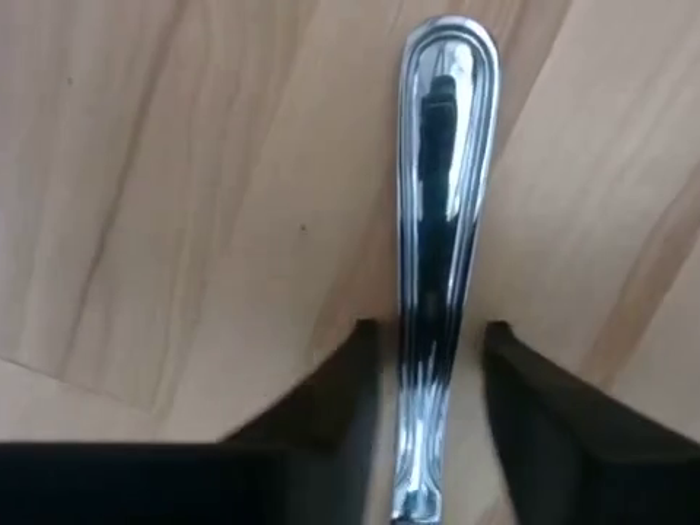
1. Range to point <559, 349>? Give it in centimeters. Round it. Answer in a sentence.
Point <559, 349> sits about 10 cm away.
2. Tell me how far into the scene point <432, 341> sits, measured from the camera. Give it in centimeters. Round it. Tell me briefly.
About 10 cm.
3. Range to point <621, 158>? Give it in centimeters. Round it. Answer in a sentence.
It's about 9 cm away.
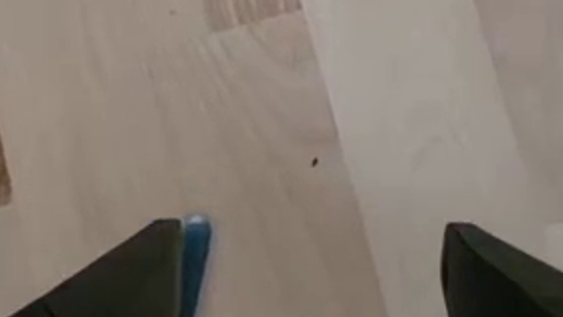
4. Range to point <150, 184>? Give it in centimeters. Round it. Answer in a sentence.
Point <150, 184> sits about 18 cm away.
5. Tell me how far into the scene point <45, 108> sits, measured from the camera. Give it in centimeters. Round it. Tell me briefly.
About 18 cm.
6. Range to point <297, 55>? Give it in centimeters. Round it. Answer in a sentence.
It's about 18 cm away.
